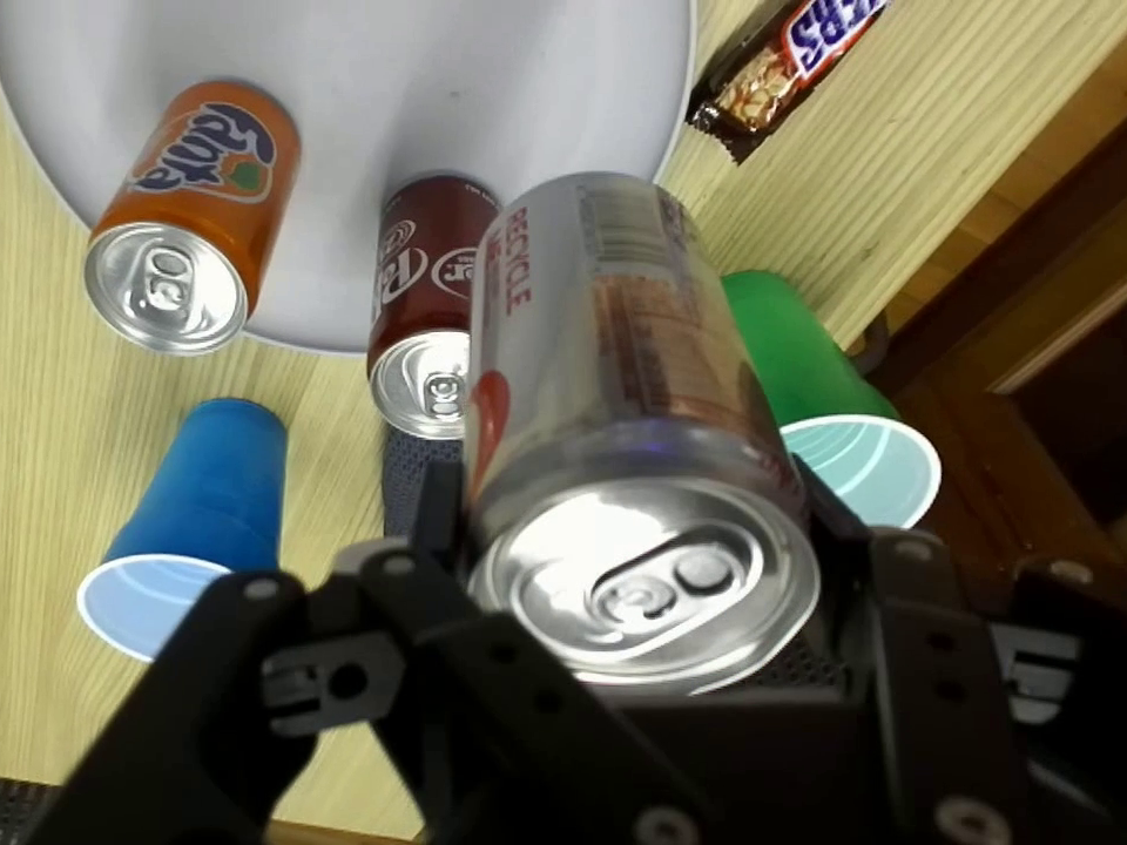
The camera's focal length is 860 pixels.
Estimate the distance between the camera and the green cup seen at (870,455). Use a full sentence.

From the look of it, the green cup seen at (870,455) is 36.1 centimetres from the camera.

How far is the silver soda can seen at (635,494) from where the picture was taken? Use a full sentence.

The silver soda can seen at (635,494) has a depth from the camera of 12.8 centimetres.

What's the depth to the orange Fanta can seen at (187,230)? Use a full sentence.

The z-distance from the camera to the orange Fanta can seen at (187,230) is 26.9 centimetres.

